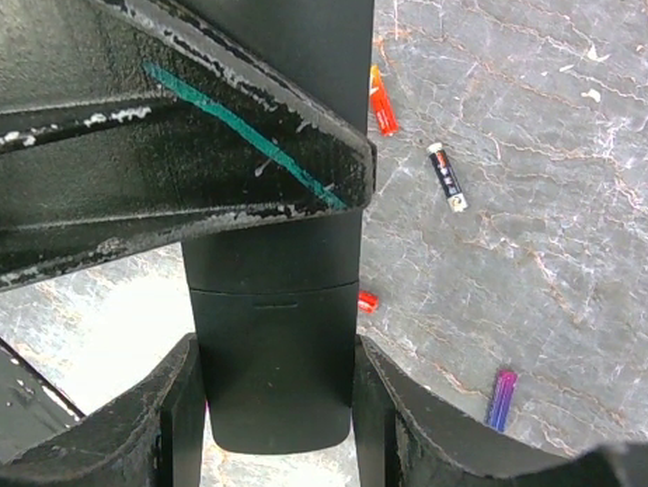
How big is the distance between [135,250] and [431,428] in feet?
0.190

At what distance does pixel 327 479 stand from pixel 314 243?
25.2 cm

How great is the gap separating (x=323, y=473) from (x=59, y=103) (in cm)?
29.1

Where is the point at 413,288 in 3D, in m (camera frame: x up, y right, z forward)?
(-0.027, 0.053, 0.333)

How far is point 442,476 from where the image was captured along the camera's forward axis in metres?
0.063

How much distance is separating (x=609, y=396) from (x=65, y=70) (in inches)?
13.30

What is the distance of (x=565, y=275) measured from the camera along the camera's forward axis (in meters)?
0.332

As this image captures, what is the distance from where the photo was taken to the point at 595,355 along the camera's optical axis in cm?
32.7

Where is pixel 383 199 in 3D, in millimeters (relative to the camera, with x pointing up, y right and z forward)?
(26, 36, 339)

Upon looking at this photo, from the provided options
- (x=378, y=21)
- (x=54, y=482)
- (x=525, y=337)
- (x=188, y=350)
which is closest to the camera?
(x=54, y=482)

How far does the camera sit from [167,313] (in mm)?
335

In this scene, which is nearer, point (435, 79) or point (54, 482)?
point (54, 482)

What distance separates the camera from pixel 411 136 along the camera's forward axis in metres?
0.342

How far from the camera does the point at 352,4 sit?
9.2 cm

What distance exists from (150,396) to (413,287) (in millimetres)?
251

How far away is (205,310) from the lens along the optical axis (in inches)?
4.73

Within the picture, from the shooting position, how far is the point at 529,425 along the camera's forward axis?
12.73 inches

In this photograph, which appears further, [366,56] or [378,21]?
[378,21]

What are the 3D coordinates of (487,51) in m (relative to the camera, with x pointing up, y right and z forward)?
(0.116, 0.098, 0.347)

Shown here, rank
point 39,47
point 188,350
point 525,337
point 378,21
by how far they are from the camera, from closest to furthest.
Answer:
point 39,47 < point 188,350 < point 525,337 < point 378,21

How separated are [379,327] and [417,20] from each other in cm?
19.0

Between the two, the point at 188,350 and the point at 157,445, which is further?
the point at 188,350

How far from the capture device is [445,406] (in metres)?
0.096
